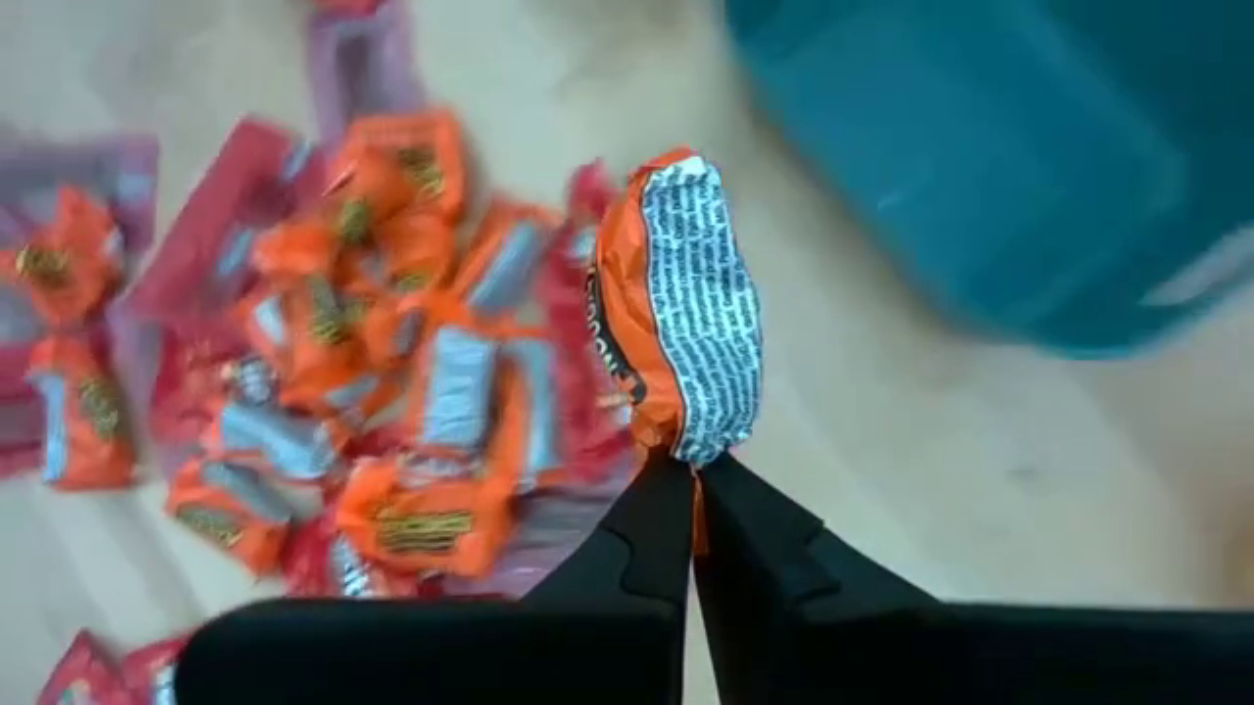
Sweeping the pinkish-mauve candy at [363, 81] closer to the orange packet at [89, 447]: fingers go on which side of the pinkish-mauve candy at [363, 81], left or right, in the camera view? right
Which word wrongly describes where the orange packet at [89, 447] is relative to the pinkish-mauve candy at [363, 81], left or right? right
